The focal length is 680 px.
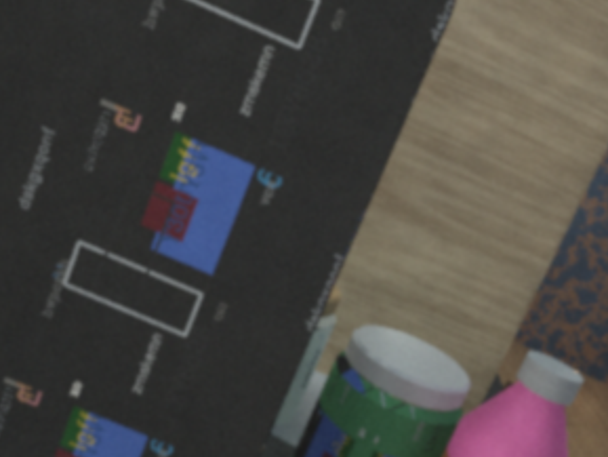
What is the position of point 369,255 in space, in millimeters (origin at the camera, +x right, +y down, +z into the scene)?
(59, 24, 596)

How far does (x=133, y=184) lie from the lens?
29.0 centimetres

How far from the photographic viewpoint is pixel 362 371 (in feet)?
1.211

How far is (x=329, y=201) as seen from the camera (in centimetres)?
27.7

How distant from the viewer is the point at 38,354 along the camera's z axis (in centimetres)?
30.8

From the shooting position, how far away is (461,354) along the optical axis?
0.604m

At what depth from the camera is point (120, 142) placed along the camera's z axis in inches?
11.34

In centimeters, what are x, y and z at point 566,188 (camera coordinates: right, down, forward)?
(22.9, -3.5, 56.9)

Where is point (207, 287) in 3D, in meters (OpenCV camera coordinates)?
(-0.039, 0.025, 0.291)

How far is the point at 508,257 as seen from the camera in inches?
23.01

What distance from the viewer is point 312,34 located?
269 millimetres

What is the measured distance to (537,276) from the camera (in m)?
0.585
